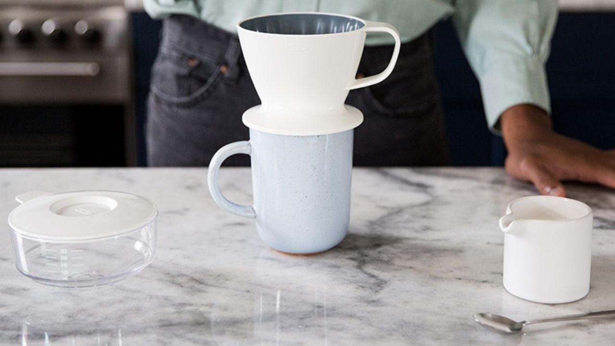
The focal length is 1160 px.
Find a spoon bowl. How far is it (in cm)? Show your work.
Pixel: (498, 322)
Endpoints: (474, 316), (522, 328)
Size in pixels = sqrt((522 - 474)^2 + (328 - 316)^2) = 49 px
True size: about 3.6 cm
Distance = focal length * true size / size in pixels = 1160 * 3.6 / 49 = 85.2 cm
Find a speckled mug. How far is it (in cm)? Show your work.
Pixel: (293, 188)
Endpoints: (218, 151), (349, 216)
Size in pixels = sqrt((349 - 218)^2 + (216 - 151)^2) = 146 px
True size: about 11.9 cm
Distance = focal length * true size / size in pixels = 1160 * 11.9 / 146 = 94.5 cm
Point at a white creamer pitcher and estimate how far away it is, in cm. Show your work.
Pixel: (547, 249)
Endpoints: (544, 196), (549, 302)
Size in pixels = sqrt((549 - 544)^2 + (302 - 196)^2) = 106 px
True size: about 8.2 cm
Distance = focal length * true size / size in pixels = 1160 * 8.2 / 106 = 89.7 cm
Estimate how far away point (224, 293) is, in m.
0.904
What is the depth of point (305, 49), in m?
0.883
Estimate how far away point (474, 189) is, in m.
1.133
